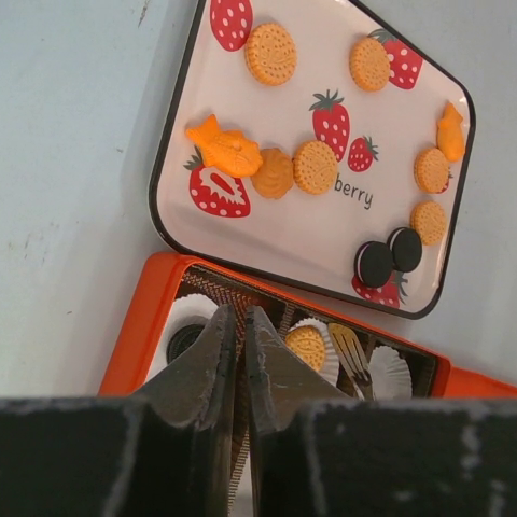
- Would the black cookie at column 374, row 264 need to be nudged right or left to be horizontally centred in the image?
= left
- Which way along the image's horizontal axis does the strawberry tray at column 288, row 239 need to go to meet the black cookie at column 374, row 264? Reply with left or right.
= right
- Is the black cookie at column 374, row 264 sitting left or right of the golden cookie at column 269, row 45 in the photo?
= right
